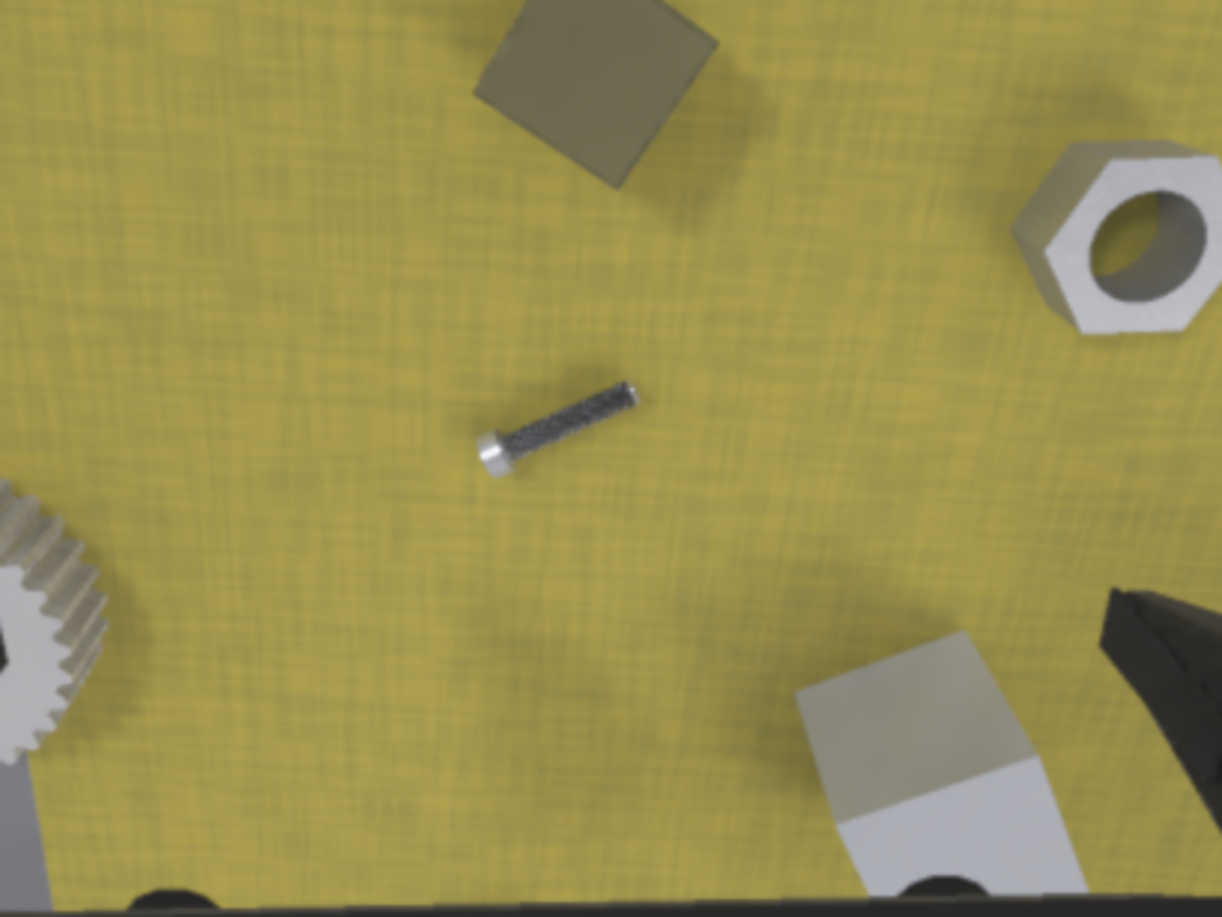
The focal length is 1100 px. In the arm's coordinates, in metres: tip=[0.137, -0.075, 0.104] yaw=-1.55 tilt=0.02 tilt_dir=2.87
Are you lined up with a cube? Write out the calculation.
Cube: pixel (593, 64)
Spot straight below the gripper: (554, 347)
Gap right in the picture ≈ 0.005 m
Gap up in the picture ≈ 0.047 m
Picture right, in the arm's axes = (cos(yaw), sin(yaw)) = (cos(-1.55), sin(-1.55)) = (0.021, -1.000)
Picture up, in the arm's axes = (-sin(yaw), cos(yaw)) = (1.000, 0.021)
Move = gap right × picture right + gap up × picture up = 0.005 × (0.021, -1.000) + 0.047 × (1.000, 0.021) = (0.047, -0.004) m
New position = tip + move = (0.137, -0.075) + (0.047, -0.004) = (0.184, -0.079) m
Distance to move = √(0.047² + (-0.004)²) = 0.047 m
Lined up (within 0.02 m)? 0.047 ≥ 0.02, so no
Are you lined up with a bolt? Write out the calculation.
Bolt: pixel (551, 428)
Spot straight below the gripper: (554, 347)
Gap right in the picture ≈ -0.001 m
Gap up in the picture ≈ -0.012 m
Picture right, in the arm's axes = (cos(yaw), sin(yaw)) = (cos(-1.55), sin(-1.55)) = (0.021, -1.000)
Picture up, in the arm's axes = (-sin(yaw), cos(yaw)) = (1.000, 0.021)
Move = gap right × picture right + gap up × picture up = -0.001 × (0.021, -1.000) + (-0.012) × (1.000, 0.021) = (-0.012, 0.001) m
New position = tip + move = (0.137, -0.075) + (-0.012, 0.001) = (0.125, -0.074) m
Distance to move = √((-0.012)² + 0.001²) = 0.012 m
Lined up (within 0.02 m)? 0.012 < 0.02, so yes
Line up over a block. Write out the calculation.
Block: pixel (936, 775)
Spot straight below the gripper: (554, 347)
Gap right in the picture ≈ 0.060 m
Gap up in the picture ≈ -0.062 m
Picture right, in the arm's axes = (cos(yaw), sin(yaw)) = (cos(-1.55), sin(-1.55)) = (0.021, -1.000)
Picture up, in the arm's axes = (-sin(yaw), cos(yaw)) = (1.000, 0.021)
Move = gap right × picture right + gap up × picture up = 0.060 × (0.021, -1.000) + (-0.062) × (1.000, 0.021) = (-0.061, -0.061) m
New position = tip + move = (0.137, -0.075) + (-0.061, -0.061) = (0.076, -0.136) m
Distance to move = √((-0.061)² + (-0.061)²) = 0.086 m
Lined up already (within 0.02 m)? 0.086 ≥ 0.02, so no
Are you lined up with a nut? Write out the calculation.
Nut: pixel (1166, 264)
Spot straight below the gripper: (554, 347)
Gap right in the picture ≈ 0.092 m
Gap up in the picture ≈ 0.015 m
Picture right, in the arm's axes = (cos(yaw), sin(yaw)) = (cos(-1.55), sin(-1.55)) = (0.021, -1.000)
Picture up, in the arm's axes = (-sin(yaw), cos(yaw)) = (1.000, 0.021)
Move = gap right × picture right + gap up × picture up = 0.092 × (0.021, -1.000) + 0.015 × (1.000, 0.021) = (0.017, -0.092) m
New position = tip + move = (0.137, -0.075) + (0.017, -0.092) = (0.154, -0.167) m
Distance to move = √(0.017² + (-0.092)²) = 0.094 m
Lined up (within 0.02 m)? 0.094 ≥ 0.02, so no
